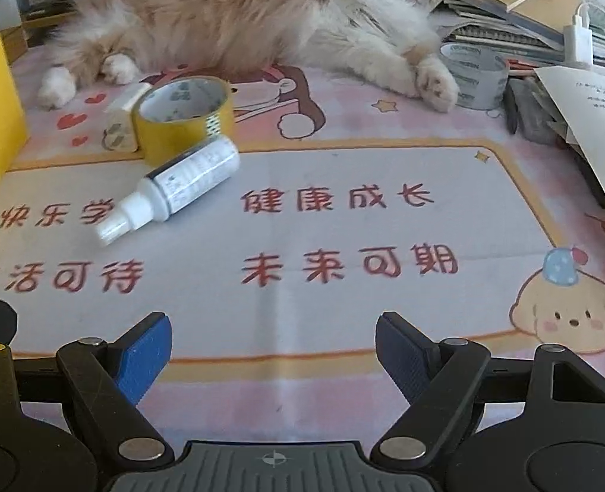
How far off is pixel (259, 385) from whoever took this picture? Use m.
0.209 m

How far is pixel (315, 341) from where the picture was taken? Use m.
0.227 m

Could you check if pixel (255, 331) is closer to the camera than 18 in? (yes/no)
yes

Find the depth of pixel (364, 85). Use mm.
437 mm

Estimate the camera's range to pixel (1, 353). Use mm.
77 mm

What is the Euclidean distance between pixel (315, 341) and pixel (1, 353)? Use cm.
16.8 cm

